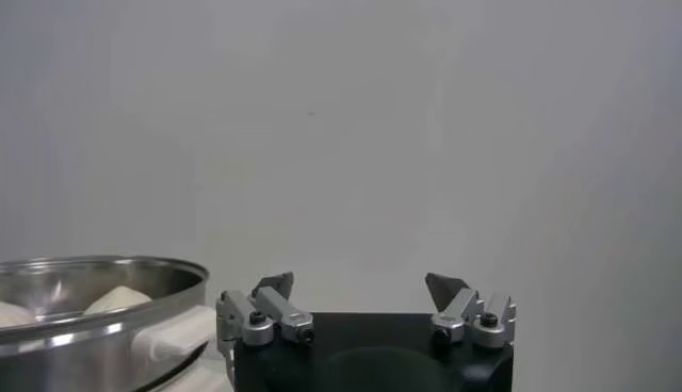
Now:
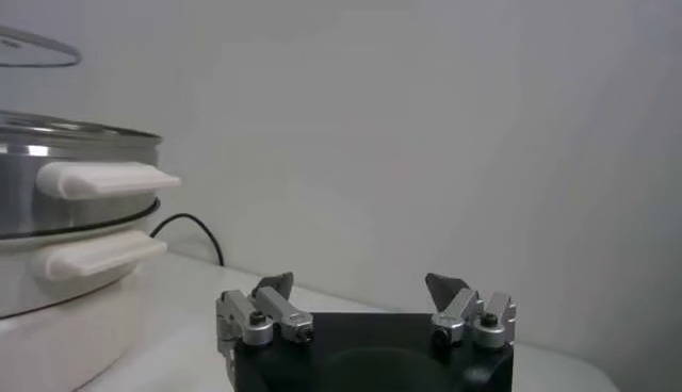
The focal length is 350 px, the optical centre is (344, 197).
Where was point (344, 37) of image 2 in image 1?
[347, 146]
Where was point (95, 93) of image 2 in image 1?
[120, 211]
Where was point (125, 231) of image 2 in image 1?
[191, 371]
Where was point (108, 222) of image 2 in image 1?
[179, 367]
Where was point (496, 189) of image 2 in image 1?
[501, 266]
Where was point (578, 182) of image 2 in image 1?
[573, 253]
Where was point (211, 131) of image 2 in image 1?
[232, 237]
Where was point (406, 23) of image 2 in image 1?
[399, 130]
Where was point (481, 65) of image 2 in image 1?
[469, 160]
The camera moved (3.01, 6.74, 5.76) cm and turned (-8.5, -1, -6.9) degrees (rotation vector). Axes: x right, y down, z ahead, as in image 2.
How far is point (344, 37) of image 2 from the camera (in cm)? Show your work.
In image 1: (347, 146)
Lens distortion: small
Corrected for the turn = (347, 146) rotated by (8.5, 1, 6.9) degrees = (363, 93)
Disparity in y = 93 - 37 = 56 px
Pixels from centre = 93 - 197 = -104 px
Depth = (focal length * move down - pixels from centre * move ahead) / disparity = (350 * 6.74 - (-104) * 5.76) / 56 = (2359 - (-599.04)) / 56 = 2958.04 / 56 = 52.8 cm
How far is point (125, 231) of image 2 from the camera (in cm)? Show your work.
In image 1: (191, 371)
Lens distortion: small
Corrected for the turn = (191, 371) rotated by (8.5, 1, 6.9) degrees = (191, 292)
Disparity in x = 191 - 125 = 66 px
Pixels from centre = 191 - 344 = -153 px
Depth = (focal length * move right - pixels from centre * move ahead) / disparity = (350 * 3.01 - (-153) * 5.76) / 66 = (1053.5 - (-881.28)) / 66 = 1934.78 / 66 = 29.3 cm
